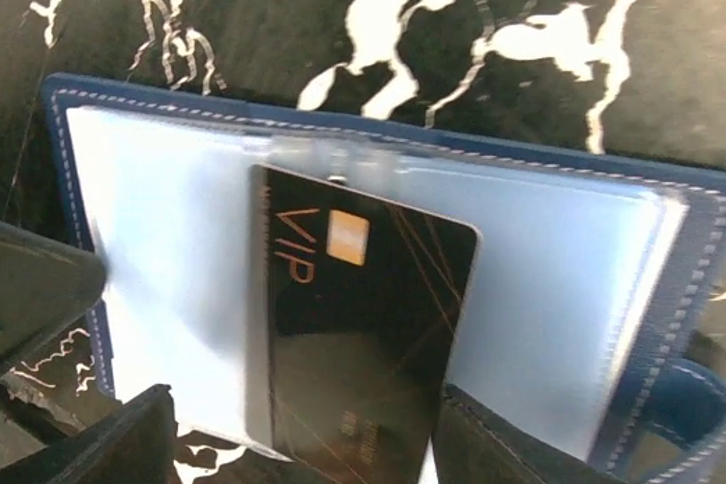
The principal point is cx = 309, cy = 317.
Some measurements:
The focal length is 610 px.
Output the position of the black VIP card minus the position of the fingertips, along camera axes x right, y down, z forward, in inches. (0.6, -1.3, -0.4)
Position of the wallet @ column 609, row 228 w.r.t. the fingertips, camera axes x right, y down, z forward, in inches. (2.5, -1.5, -1.1)
